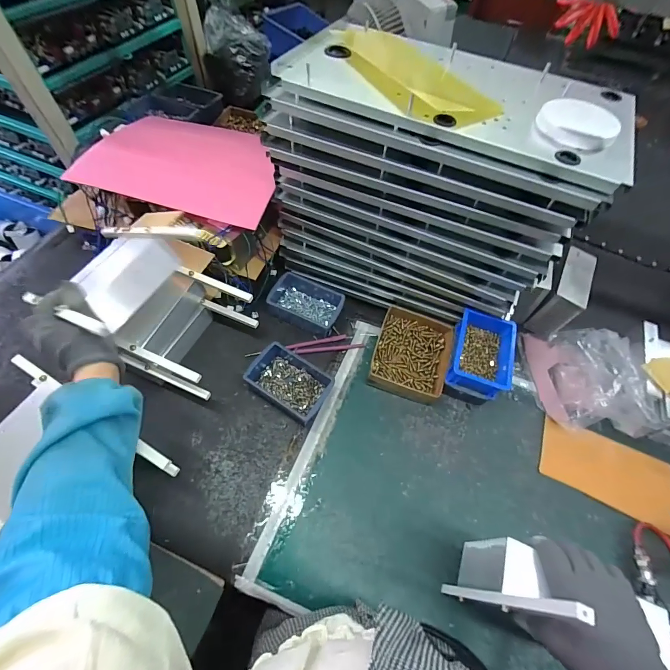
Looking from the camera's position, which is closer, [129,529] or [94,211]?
[129,529]

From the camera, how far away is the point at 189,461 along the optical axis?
0.562 metres

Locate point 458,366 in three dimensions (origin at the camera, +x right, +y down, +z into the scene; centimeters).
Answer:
(20.8, 5.3, 56.7)

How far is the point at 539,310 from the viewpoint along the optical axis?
700 mm

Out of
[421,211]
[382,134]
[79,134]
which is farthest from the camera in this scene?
[79,134]

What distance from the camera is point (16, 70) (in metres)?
0.639

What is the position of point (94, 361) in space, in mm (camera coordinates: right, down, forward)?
(-303, 34, 422)

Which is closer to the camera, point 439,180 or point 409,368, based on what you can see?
point 439,180

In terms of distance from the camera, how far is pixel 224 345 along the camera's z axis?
0.682 metres

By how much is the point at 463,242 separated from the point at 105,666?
596 millimetres

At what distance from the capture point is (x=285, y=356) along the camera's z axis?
65.7 cm

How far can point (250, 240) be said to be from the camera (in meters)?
0.699

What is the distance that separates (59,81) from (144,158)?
0.380 metres

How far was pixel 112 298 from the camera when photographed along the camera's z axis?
488 mm

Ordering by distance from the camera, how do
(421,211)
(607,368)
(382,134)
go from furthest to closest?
1. (607,368)
2. (421,211)
3. (382,134)

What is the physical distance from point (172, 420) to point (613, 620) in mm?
624

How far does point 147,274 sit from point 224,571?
0.454 m

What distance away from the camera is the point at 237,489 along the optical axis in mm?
543

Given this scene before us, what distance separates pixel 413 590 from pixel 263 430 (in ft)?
1.093

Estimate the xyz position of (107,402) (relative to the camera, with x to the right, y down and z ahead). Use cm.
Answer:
(-25.5, 7.6, 37.6)

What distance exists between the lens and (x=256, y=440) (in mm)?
585

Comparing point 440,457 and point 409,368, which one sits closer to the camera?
point 440,457

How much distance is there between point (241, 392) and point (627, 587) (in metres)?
0.576
